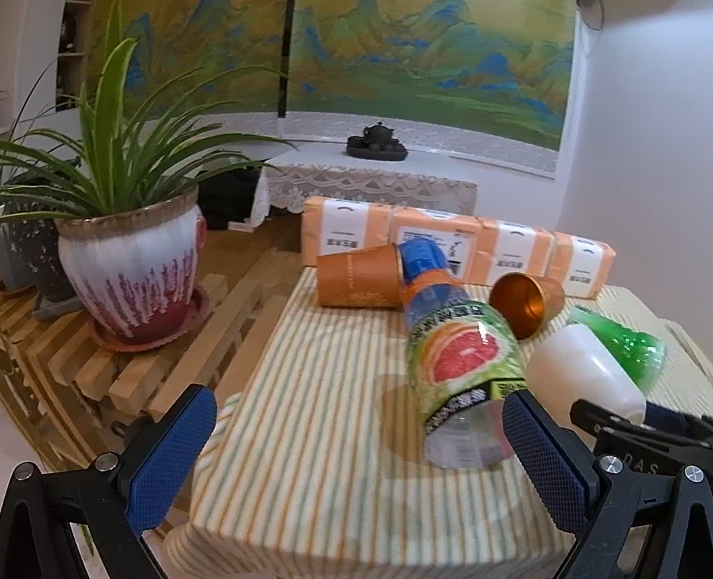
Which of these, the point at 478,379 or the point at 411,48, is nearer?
the point at 478,379

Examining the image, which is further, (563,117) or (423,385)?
(563,117)

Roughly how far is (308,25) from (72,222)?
171.9 centimetres

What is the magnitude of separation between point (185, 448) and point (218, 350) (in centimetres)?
27.3

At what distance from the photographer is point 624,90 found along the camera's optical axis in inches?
39.05

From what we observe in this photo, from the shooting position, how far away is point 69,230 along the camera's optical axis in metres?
0.22

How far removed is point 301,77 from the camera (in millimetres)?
1511

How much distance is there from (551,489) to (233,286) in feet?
1.44

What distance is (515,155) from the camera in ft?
5.23

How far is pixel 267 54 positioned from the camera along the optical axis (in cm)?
143.7

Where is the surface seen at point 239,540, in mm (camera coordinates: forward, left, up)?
(155, 69, -147)

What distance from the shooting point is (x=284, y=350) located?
309 millimetres

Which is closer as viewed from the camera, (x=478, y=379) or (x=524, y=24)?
(x=478, y=379)

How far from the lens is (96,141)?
17.4cm

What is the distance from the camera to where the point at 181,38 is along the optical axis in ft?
4.54

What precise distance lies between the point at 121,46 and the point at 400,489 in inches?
11.04

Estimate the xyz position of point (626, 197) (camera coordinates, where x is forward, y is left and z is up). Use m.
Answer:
(1.089, -1.130, 0.384)

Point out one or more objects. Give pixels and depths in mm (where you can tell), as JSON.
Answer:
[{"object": "blue-green landscape mural", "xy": [404, 54], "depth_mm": 1409}, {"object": "lace-covered sideboard", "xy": [364, 183]}]
